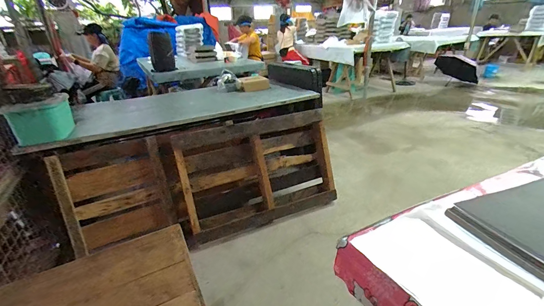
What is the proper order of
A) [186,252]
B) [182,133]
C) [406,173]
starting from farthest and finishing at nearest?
[406,173], [182,133], [186,252]

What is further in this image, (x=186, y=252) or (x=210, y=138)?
(x=210, y=138)

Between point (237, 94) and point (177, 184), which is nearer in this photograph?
point (177, 184)

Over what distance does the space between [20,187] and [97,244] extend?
468 millimetres

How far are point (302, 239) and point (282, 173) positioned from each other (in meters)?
0.45

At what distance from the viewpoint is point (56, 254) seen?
1.67 meters

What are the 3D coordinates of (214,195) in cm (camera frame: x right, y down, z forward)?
(-36.3, 26.6, 174.9)

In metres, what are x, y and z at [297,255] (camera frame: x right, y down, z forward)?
(0.148, 0.601, 1.627)

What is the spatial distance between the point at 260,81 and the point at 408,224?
5.859 feet

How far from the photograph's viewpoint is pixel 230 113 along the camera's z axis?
68.41 inches

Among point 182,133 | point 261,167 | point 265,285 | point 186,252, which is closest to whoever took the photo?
point 186,252

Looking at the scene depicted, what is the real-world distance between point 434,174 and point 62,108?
2.62 m

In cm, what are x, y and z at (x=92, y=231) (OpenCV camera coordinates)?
(-99.8, 43.6, 153.4)

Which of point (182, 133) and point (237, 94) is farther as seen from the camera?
point (237, 94)

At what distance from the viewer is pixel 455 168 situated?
7.587 ft

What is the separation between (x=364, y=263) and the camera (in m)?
0.57

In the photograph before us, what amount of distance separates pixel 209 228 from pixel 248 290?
1.528 feet

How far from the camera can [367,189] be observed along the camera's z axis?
2083 mm

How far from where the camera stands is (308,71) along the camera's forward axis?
2070 mm

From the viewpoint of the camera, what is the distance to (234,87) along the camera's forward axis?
2192 mm

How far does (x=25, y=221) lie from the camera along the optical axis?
1527 mm

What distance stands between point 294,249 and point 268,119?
818mm

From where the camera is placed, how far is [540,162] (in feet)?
3.00
